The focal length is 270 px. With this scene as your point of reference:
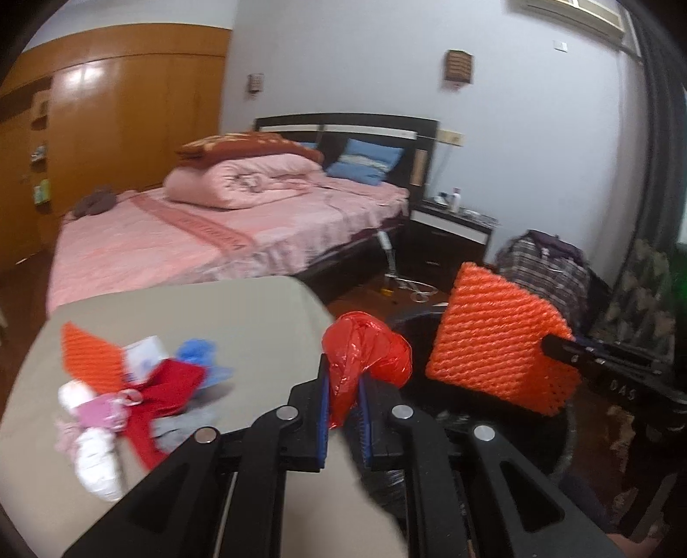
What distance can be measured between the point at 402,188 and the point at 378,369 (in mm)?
1804

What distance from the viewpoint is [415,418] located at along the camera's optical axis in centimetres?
7.1

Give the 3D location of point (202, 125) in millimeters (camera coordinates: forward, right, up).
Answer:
(2603, -1767, 1958)

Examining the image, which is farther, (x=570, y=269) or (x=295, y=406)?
(x=570, y=269)

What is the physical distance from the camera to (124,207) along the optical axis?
116.1 cm

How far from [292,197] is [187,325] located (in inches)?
42.09

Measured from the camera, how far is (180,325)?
353 millimetres

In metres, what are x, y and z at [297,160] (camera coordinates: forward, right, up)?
(1.271, -0.239, 0.618)

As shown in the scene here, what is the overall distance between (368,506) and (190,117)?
366.1 cm

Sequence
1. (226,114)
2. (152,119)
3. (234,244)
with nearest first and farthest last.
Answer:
(234,244)
(152,119)
(226,114)

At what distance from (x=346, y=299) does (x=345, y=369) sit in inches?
49.69

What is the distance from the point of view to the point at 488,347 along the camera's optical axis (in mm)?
178

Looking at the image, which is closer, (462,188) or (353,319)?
(353,319)

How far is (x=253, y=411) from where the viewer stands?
25.4 centimetres

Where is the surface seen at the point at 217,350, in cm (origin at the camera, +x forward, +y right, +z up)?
(32.4, -17.2, -9.6)

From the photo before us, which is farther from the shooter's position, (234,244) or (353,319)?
(234,244)

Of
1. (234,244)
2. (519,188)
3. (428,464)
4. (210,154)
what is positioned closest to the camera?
(428,464)

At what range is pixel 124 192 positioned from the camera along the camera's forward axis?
1.364 metres

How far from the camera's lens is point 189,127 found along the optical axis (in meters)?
2.467

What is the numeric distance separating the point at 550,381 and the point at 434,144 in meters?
1.750

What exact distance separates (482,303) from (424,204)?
1.409 metres

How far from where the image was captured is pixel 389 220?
1.561 metres

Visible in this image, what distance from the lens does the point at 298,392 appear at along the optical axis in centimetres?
8.9
